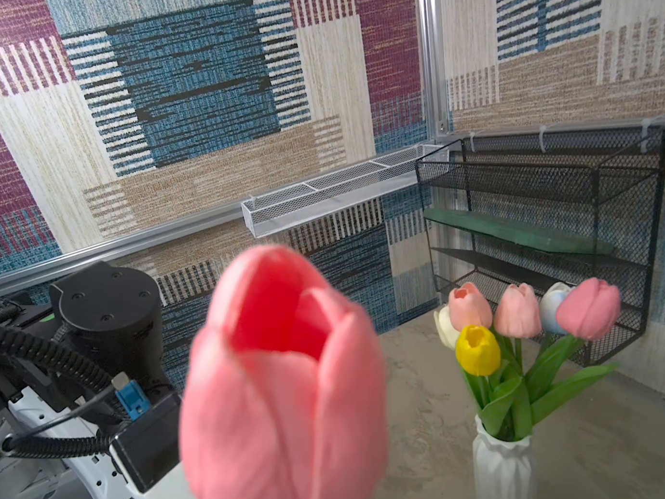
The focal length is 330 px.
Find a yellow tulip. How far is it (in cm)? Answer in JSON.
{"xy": [477, 344], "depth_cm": 27.0}
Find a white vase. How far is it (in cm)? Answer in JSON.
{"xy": [503, 461], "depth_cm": 33.7}
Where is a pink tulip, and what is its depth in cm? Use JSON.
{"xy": [590, 308], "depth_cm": 25.7}
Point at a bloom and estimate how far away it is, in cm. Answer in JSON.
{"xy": [516, 312], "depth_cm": 28.2}
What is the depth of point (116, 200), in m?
0.613
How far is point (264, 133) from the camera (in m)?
0.663
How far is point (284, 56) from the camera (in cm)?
63.2
